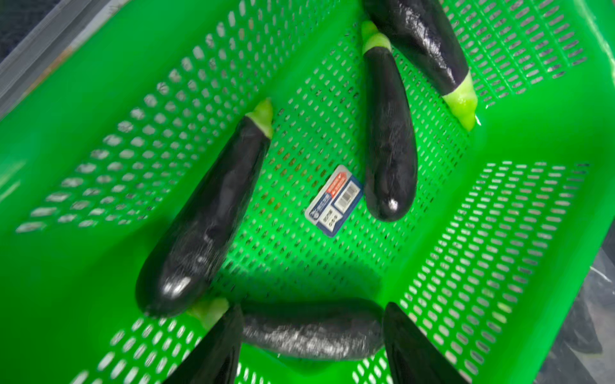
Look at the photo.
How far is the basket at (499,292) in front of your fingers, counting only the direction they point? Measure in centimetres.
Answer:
Something like 4.4cm.
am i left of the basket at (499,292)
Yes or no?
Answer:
yes
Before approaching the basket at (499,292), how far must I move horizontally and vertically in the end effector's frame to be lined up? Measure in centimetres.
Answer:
Move 13.4cm to the right and 4.2cm down.
